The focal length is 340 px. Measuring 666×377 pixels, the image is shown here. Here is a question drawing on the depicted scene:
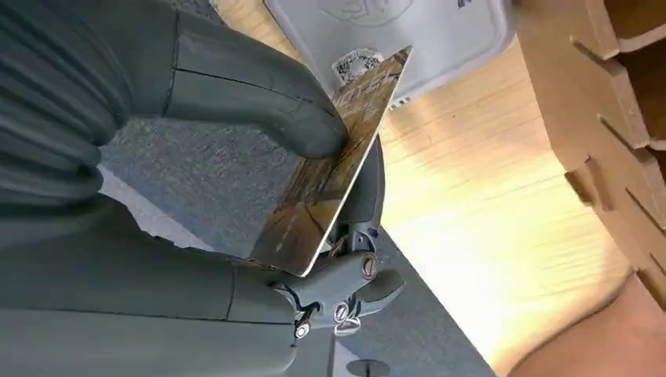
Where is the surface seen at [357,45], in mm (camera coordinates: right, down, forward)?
(10, -63, 147)

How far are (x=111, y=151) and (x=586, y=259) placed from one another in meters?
1.482

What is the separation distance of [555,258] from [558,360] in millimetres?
151

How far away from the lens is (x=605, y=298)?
0.999 ft

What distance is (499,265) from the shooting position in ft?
0.931

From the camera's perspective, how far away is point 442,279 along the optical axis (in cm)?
30.0

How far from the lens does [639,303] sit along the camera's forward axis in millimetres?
290

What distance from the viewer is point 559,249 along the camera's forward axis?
0.267 meters

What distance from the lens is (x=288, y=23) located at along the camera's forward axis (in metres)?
0.143

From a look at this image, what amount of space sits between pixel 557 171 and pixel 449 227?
0.262 ft

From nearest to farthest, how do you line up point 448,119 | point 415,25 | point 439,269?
point 415,25, point 448,119, point 439,269

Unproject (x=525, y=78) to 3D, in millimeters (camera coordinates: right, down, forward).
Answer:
(103, -60, 181)

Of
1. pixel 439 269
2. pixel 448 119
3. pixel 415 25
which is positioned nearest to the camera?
pixel 415 25

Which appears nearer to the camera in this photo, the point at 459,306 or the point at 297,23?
the point at 297,23

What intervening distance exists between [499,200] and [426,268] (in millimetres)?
88

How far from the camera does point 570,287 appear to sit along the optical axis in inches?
11.70

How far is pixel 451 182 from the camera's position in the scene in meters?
0.230

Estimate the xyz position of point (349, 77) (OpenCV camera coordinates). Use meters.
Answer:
(0.007, -0.052, 0.156)

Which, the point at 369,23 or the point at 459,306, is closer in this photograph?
the point at 369,23

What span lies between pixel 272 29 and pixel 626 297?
36.3 centimetres

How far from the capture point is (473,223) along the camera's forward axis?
254 millimetres

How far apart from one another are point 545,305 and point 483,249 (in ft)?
0.361

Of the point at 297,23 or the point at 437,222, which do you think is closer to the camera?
the point at 297,23
